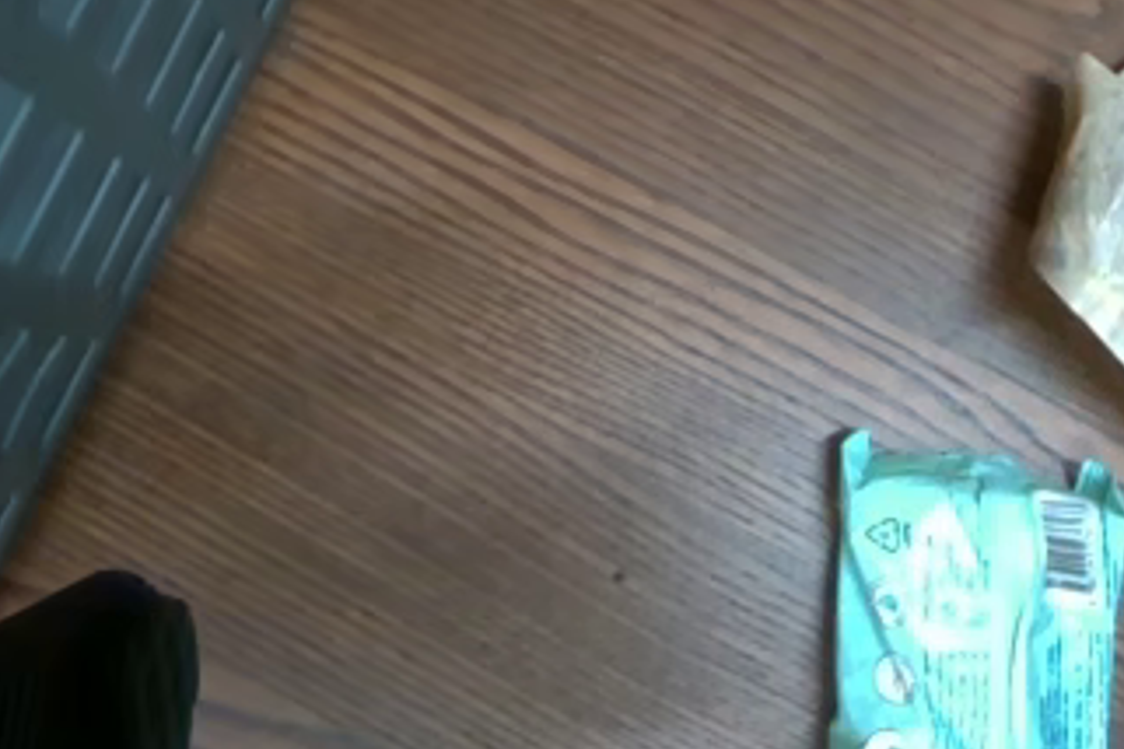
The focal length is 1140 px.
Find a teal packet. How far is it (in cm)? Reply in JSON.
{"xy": [978, 575], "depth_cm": 29.5}
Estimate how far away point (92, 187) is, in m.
0.223
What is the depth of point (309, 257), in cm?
31.3
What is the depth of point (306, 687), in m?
0.293
